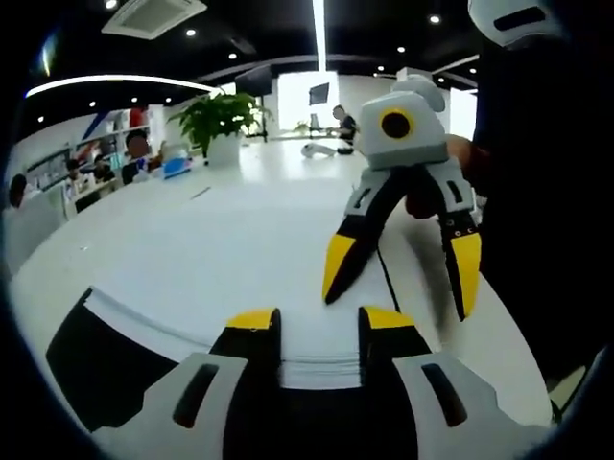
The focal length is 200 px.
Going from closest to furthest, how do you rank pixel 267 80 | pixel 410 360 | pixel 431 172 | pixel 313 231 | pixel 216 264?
pixel 410 360
pixel 431 172
pixel 216 264
pixel 313 231
pixel 267 80

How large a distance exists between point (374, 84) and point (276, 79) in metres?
2.574

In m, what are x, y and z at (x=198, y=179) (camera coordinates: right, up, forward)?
(-0.356, 0.135, 0.530)

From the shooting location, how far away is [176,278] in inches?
5.92

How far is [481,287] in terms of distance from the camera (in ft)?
0.420

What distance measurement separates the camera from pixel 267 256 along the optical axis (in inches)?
7.28

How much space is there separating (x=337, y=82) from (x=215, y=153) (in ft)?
16.409

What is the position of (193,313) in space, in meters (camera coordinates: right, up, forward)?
(-0.089, -0.065, 0.118)

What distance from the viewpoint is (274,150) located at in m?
1.038

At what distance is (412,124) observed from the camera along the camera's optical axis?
0.432ft

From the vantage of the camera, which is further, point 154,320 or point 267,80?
point 267,80

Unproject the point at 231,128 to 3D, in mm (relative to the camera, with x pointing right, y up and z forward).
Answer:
(-314, 356, 651)

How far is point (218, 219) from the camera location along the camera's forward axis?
26.2 centimetres

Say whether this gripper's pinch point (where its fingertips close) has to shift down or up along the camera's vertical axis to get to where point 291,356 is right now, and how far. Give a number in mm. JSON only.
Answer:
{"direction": "down", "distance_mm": 23}

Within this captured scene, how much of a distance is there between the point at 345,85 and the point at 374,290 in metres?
5.583

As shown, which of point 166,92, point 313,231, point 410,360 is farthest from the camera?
point 166,92

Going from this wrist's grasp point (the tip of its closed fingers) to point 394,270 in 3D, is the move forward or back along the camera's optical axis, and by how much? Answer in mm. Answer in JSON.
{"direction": "forward", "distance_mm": 37}

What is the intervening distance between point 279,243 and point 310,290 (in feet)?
0.243

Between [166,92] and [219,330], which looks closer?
[219,330]

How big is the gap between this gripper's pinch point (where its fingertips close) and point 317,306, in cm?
0.9

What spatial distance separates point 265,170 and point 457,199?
0.524m

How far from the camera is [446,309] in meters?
0.116

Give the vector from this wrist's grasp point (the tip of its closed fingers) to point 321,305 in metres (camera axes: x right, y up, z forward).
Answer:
(0.007, -0.005, 0.007)

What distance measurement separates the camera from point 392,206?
0.178 meters

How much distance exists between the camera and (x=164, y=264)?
16.8 centimetres

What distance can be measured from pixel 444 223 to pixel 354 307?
83mm

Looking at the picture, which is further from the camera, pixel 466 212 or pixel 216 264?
pixel 216 264
